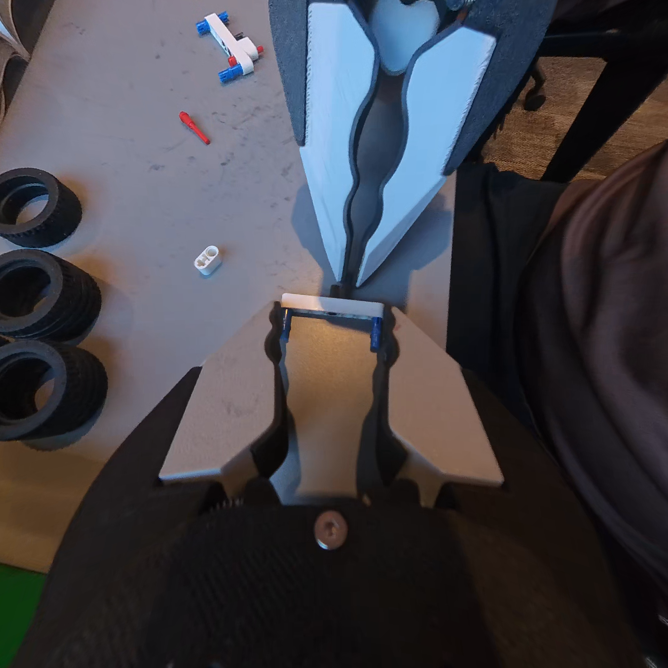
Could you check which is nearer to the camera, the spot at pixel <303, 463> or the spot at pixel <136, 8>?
The spot at pixel <303, 463>
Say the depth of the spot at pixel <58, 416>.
4.7 inches
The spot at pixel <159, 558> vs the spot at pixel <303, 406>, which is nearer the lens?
The spot at pixel <159, 558>
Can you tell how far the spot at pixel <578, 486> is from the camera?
7.9 inches
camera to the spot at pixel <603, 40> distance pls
8.3 inches
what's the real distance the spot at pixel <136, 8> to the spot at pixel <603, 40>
13.7 inches
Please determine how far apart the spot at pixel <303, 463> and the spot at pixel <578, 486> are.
8.1 inches
